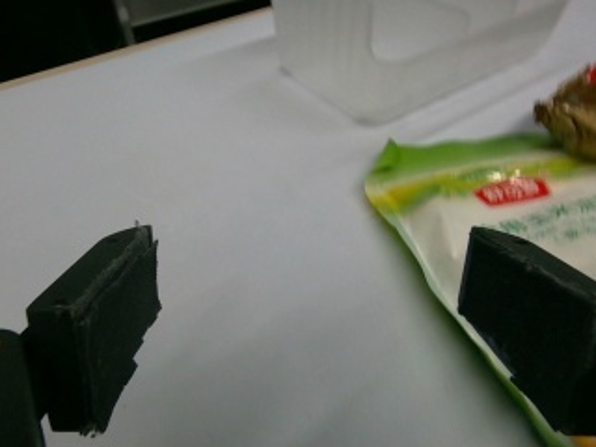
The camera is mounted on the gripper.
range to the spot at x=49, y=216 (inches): 9
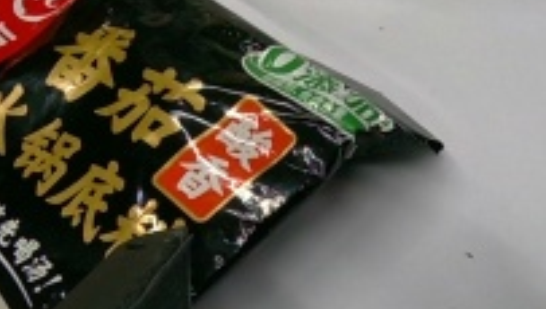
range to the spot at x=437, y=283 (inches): 6
